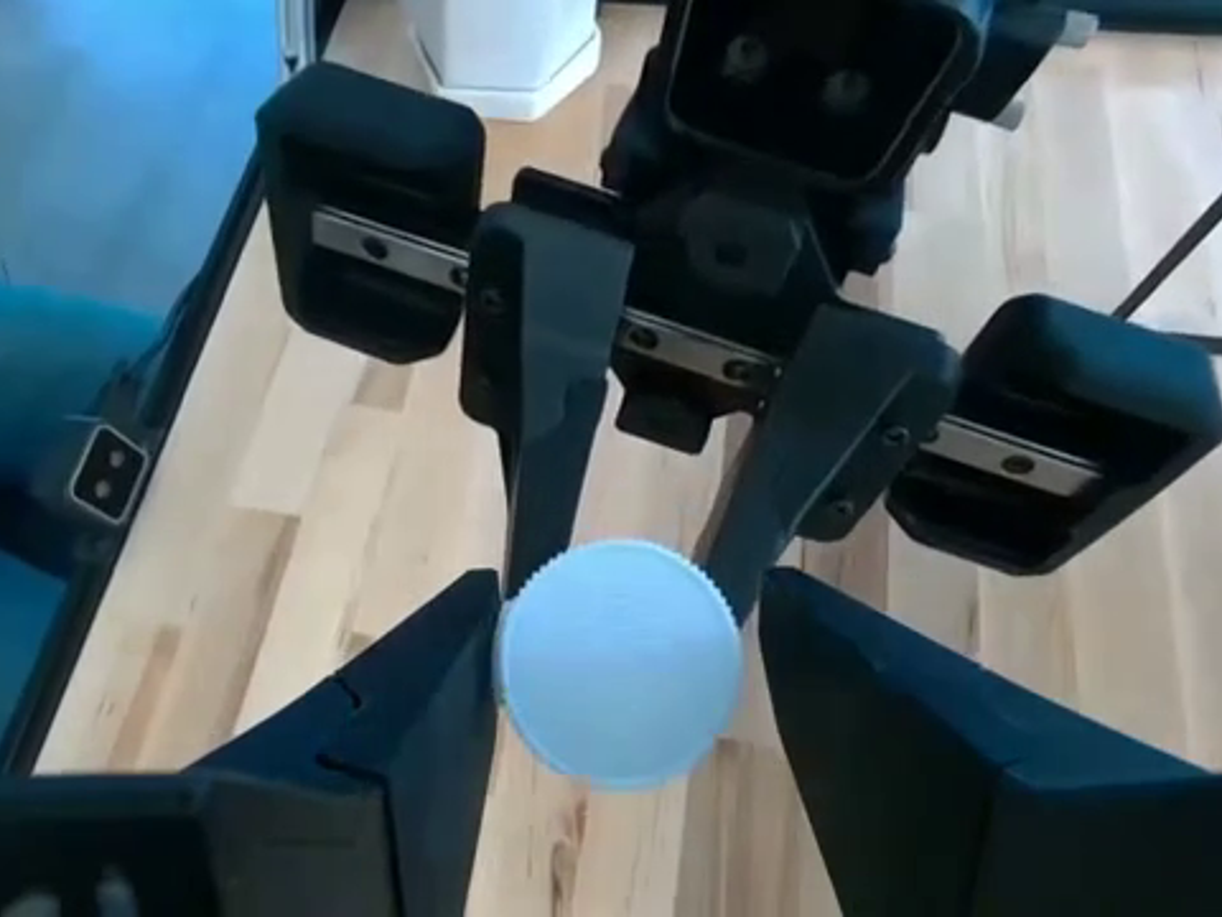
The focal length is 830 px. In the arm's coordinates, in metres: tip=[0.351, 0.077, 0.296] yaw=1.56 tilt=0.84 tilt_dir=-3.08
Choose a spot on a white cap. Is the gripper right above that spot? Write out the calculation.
White cap: at (617, 658)
Where the gripper would land: (647, 601)
Gap right in the image ≈ -0.004 m
Gap up in the image ≈ -0.010 m
Image right, in the arm's axes = (cos(yaw), sin(yaw)) = (cos(1.56), sin(1.56)) = (0.011, 1.000)
Image up, in the arm's axes = (-sin(yaw), cos(yaw)) = (-1.000, 0.011)
Move = gap right × image right + gap up × image up = -0.004 × (0.011, 1.000) + (-0.010) × (-1.000, 0.011) = (0.010, -0.004) m
New position = tip + move = (0.351, 0.077) + (0.010, -0.004) = (0.361, 0.073) m
Length of the move = √(0.010² + (-0.004)²) = 0.011 m
Lined up (within 0.02 m)? 0.011 < 0.02, so yes
